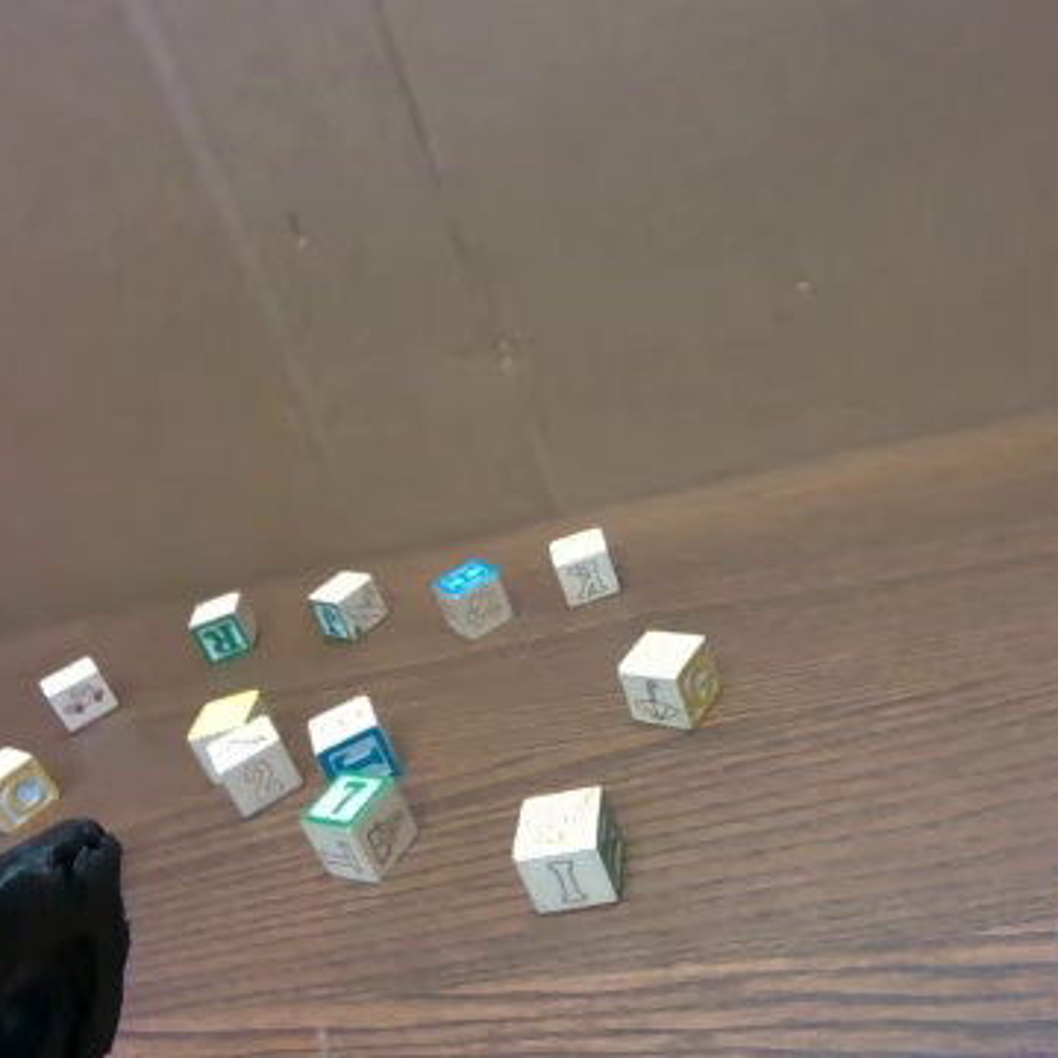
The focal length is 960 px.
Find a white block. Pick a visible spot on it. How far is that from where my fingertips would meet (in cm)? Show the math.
Where the fingertips would meet: at (619, 875), depth ≈ 9.5 cm
White block: at (565, 847), depth ≈ 32.6 cm
Ahead = object depth - fingertip depth = 32.6 - 9.5 = 23.1 cm
Right of the fingertips ≈ -1.9 cm
Down from the fingertips ≈ 7.6 cm
Straight-line distance = sqrt(ahead^2 + right^2 + down^2) = sqrt(23.1^2 + (-1.9)^2 + 7.6^2) = 24.4 cm
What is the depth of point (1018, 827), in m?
0.317
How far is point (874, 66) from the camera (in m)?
0.520
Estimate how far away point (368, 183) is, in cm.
58.0
